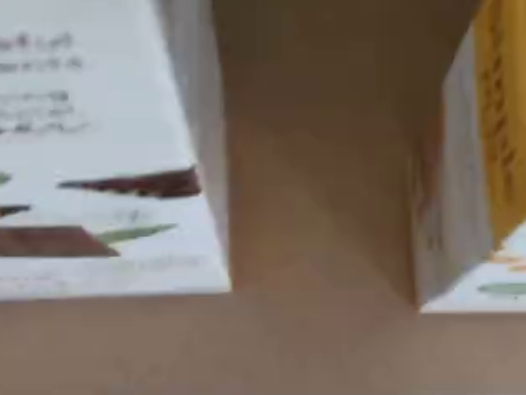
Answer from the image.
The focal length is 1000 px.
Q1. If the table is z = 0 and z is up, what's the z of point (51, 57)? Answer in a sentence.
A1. Measured up from the table, point (51, 57) is at 17.8 cm.

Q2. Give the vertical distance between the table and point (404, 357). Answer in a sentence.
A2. Measured up from the table, point (404, 357) is at 0.0 cm.

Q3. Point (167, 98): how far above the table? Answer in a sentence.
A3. Point (167, 98) is 16.0 cm above the table.

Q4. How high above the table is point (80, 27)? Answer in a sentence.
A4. Relative to the table, the height of point (80, 27) is 18.4 cm.

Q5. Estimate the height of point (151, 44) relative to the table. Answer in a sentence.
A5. Relative to the table, the height of point (151, 44) is 17.7 cm.

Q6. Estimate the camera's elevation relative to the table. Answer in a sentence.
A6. The camera is 28.0 cm above the table.

